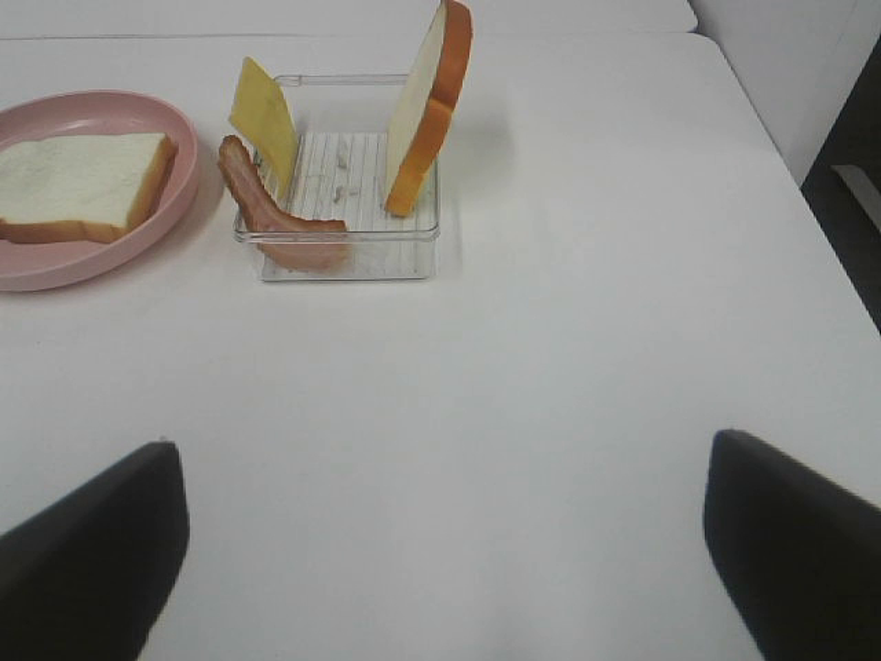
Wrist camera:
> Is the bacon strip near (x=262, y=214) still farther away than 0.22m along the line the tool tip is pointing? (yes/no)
Yes
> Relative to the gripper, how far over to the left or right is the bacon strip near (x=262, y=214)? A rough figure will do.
0.11m left, roughly.
